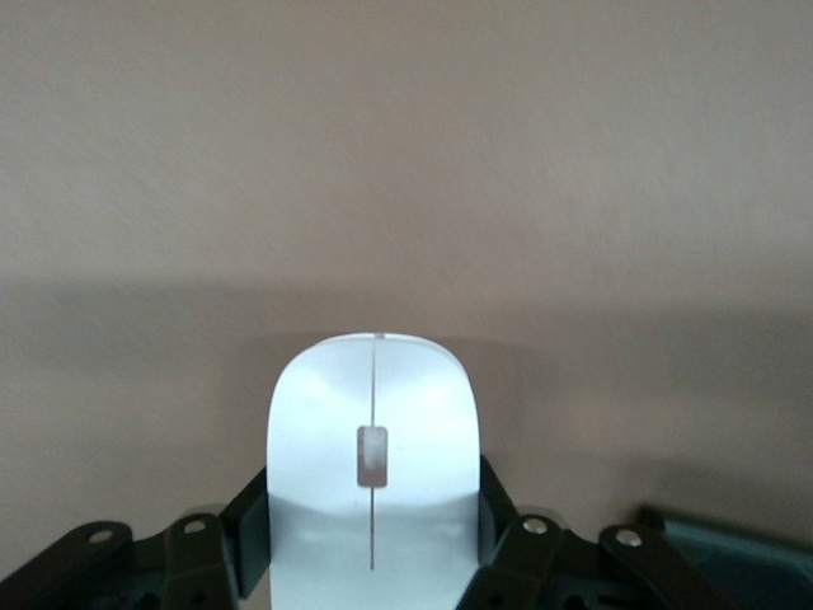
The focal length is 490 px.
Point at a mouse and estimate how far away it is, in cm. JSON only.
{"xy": [374, 467], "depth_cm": 12.4}
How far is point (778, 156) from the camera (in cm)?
16.5
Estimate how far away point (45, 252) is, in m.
0.168
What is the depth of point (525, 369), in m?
0.171
